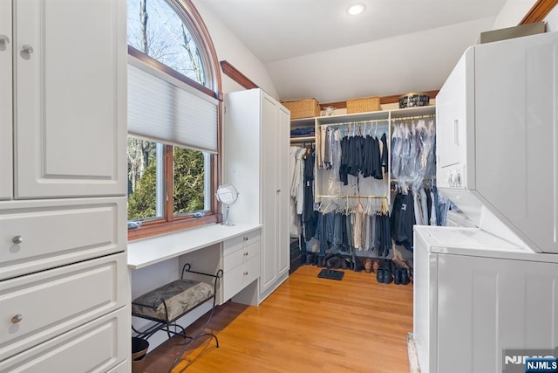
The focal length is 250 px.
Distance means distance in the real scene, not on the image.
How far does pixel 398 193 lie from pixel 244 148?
6.86 ft

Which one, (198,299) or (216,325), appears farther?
(216,325)

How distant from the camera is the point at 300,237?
12.2 ft

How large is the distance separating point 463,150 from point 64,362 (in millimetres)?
1916

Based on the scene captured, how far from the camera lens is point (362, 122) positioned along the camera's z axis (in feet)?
11.9

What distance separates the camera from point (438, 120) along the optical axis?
183 cm

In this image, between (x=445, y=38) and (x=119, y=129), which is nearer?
(x=119, y=129)

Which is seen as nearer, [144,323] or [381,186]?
[144,323]

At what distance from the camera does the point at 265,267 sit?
2.54 meters

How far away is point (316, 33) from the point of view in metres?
2.81

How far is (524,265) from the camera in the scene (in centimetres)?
108

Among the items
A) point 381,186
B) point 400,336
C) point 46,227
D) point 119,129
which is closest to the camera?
point 46,227

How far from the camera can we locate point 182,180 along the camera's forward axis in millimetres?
2268

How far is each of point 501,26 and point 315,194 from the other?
2587mm

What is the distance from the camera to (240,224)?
2.46m

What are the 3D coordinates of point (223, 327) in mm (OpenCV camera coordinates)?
(-460, 1166, 2100)

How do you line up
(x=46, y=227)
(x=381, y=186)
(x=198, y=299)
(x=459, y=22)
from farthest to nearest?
(x=381, y=186) > (x=459, y=22) > (x=198, y=299) > (x=46, y=227)

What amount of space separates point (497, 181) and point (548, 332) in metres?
0.66

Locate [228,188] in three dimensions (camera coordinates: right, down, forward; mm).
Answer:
(-460, 16, 2318)

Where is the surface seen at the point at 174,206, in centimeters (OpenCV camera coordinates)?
(-89, 17, 217)

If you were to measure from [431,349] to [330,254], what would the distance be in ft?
8.56

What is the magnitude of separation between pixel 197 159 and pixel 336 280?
2176 mm

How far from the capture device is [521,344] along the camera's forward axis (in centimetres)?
109
